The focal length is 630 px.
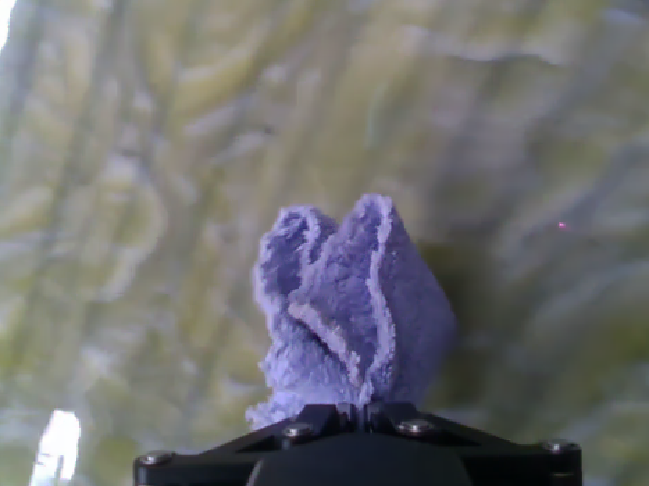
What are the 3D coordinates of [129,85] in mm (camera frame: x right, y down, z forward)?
(-108, -88, 359)

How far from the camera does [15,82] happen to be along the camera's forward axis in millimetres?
368

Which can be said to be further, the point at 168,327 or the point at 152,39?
the point at 168,327

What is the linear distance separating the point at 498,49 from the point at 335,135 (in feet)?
0.322

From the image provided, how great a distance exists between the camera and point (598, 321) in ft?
1.201

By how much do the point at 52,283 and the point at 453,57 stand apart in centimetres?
28.1

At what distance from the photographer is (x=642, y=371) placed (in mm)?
372

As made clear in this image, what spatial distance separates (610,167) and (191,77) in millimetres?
236

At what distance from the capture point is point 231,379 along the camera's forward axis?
0.415 meters

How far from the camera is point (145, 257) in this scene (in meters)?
0.394

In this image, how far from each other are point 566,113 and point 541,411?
188mm

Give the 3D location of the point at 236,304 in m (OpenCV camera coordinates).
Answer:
(-0.054, 0.039, 0.396)

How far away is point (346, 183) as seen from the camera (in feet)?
1.182

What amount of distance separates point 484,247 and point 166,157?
19.2cm

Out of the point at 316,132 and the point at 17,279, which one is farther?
the point at 17,279

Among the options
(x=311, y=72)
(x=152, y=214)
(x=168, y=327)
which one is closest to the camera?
(x=311, y=72)

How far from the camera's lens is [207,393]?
42.1cm

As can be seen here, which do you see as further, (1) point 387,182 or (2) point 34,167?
(2) point 34,167

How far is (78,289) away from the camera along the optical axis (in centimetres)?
40.8

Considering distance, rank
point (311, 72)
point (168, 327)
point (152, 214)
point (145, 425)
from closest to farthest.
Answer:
point (311, 72), point (152, 214), point (168, 327), point (145, 425)

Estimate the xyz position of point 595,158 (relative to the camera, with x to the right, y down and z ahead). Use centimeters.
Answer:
(14.8, -4.6, 33.5)

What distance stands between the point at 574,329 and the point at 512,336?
0.122 feet

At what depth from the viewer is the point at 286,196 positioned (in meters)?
0.367
